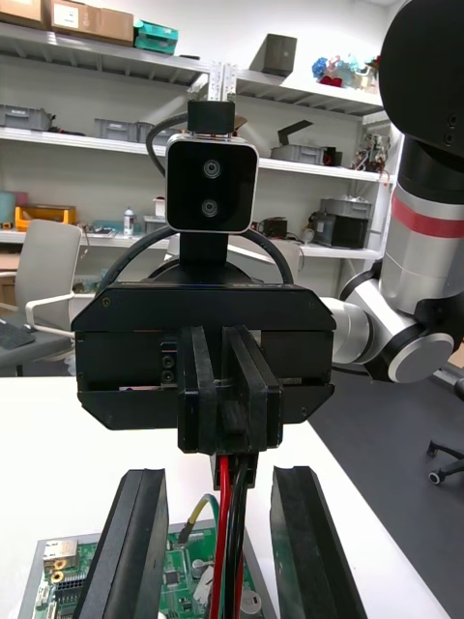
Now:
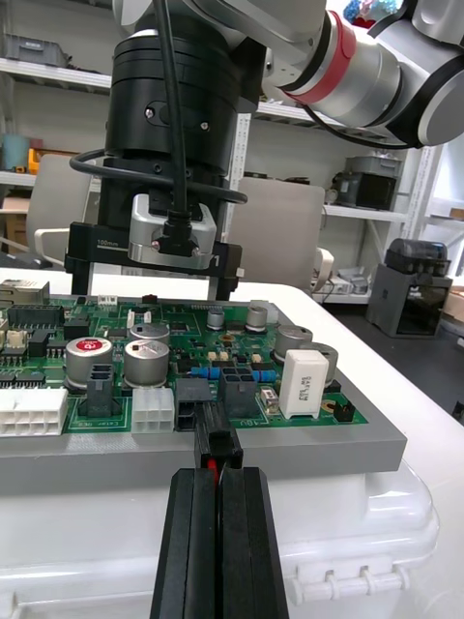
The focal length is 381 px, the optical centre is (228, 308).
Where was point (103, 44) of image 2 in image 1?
[87, 103]
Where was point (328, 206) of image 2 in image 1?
[305, 247]
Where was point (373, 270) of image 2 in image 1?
hidden
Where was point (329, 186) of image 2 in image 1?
[305, 225]
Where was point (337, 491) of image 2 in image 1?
out of view
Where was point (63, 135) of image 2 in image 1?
[47, 188]
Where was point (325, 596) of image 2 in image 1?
out of view
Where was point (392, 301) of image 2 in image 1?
hidden
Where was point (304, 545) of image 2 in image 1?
out of view
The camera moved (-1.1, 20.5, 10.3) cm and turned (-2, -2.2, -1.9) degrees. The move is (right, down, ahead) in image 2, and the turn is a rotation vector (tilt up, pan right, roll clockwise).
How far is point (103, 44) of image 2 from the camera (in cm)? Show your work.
Same point in image 1: (87, 103)
Lens distortion: small
With the camera's turn undone = (87, 103) rotated by (2, 2.2, 1.9) degrees = (108, 84)
Disparity in y = 84 − 44 = 40 px
Pixels from centre = 84 − 308 = -224 px
Depth = (focal length × move down − pixels from centre × move ahead) / disparity = (381 × 20.5 − (-224) × 10.3) / 40 = (7810.5 − (-2307.2)) / 40 = 10117.7 / 40 = 252.9 cm
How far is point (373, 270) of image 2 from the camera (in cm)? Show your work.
Same point in image 1: hidden, so can't triangulate
Depth ≈ 332.2 cm
